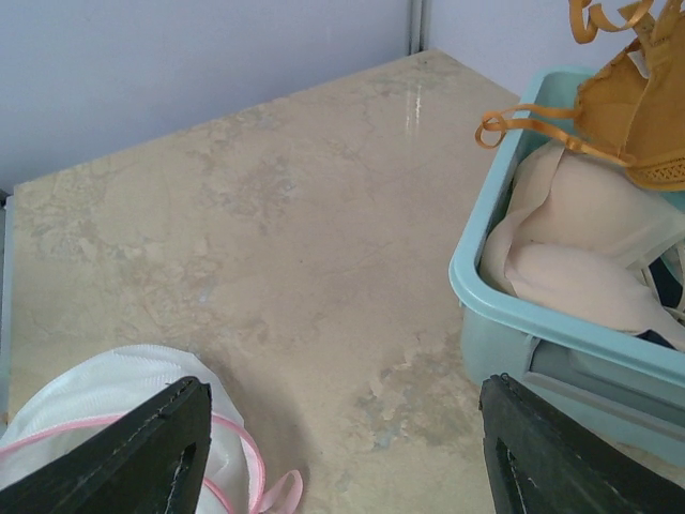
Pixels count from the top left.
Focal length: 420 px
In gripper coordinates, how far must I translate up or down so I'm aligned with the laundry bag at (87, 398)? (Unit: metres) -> down by 0.139 m
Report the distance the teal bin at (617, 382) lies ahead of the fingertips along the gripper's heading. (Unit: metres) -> 0.093 m
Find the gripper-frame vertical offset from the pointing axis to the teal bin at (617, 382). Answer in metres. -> down by 0.081 m
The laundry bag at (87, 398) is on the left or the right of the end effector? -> left
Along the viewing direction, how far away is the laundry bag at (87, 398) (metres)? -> 0.280 m
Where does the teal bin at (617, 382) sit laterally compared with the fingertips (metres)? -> right by 0.139 m
